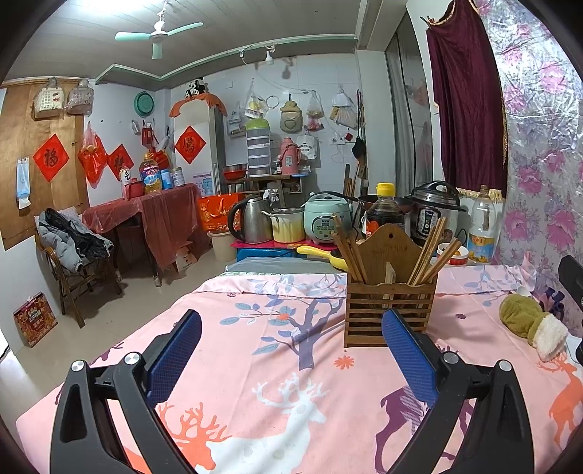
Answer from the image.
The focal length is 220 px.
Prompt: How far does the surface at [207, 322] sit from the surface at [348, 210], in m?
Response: 0.726

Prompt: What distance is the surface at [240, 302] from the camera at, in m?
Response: 0.514

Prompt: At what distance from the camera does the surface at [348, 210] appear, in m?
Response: 0.929

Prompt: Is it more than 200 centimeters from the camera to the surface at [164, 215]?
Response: No.

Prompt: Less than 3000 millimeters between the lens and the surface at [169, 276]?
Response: Yes.

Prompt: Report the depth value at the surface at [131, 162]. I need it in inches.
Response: 79.8

